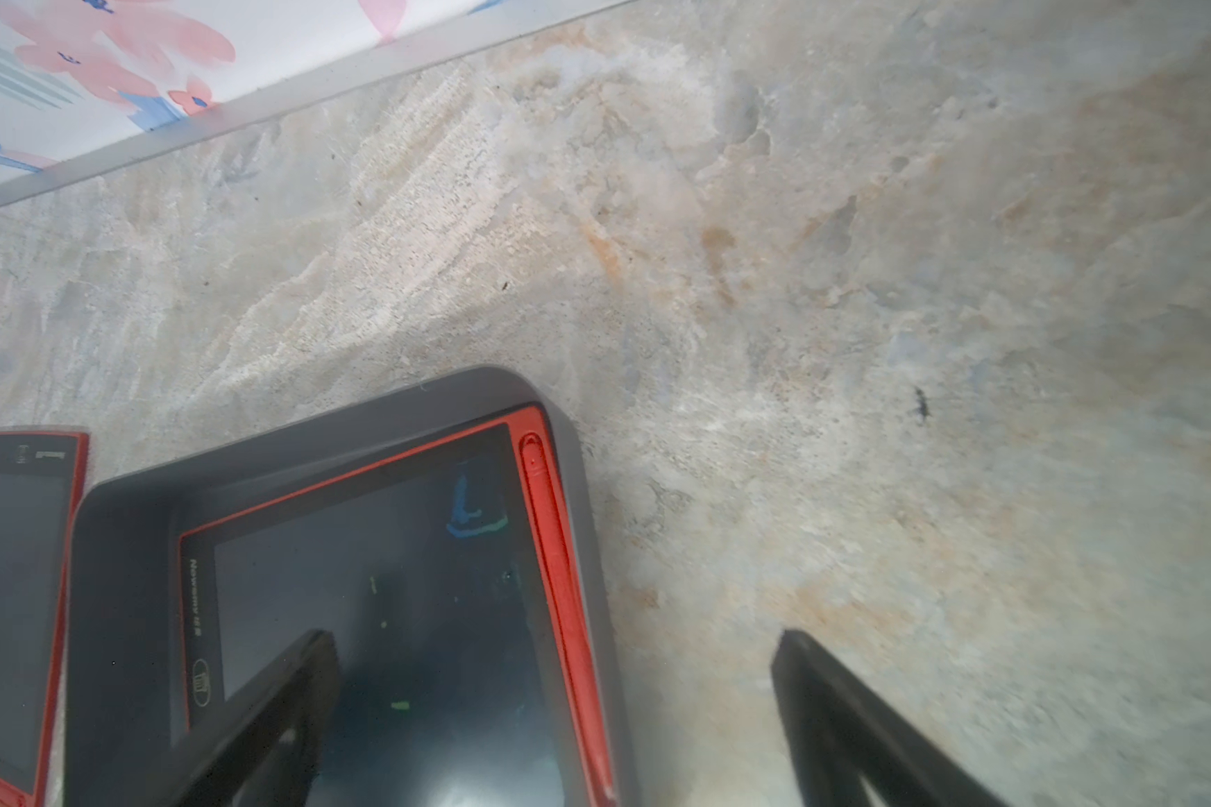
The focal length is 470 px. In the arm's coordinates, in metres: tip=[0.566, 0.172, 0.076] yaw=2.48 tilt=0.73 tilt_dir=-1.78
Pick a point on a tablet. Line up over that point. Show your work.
Tablet: pixel (28, 603)
Spot straight below the gripper: (643, 582)
Error right in the picture: about -0.412 m
Error up in the picture: about -0.045 m
Picture right, in the arm's axes = (cos(yaw), sin(yaw)) = (cos(2.48), sin(2.48)) = (-0.789, 0.614)
Picture up, in the arm's axes = (-sin(yaw), cos(yaw)) = (-0.614, -0.789)
Move = error right * picture right + error up * picture up = -0.412 * (-0.789, 0.614) + (-0.045) * (-0.614, -0.789) = (0.353, -0.217) m
New position = tip + move = (0.566, 0.172) + (0.353, -0.217) = (0.919, -0.045) m
Distance to move = sqrt(0.353^2 + (-0.217)^2) = 0.414 m
Lined up to begin with (within 0.02 m)? 0.414 >= 0.02, so no
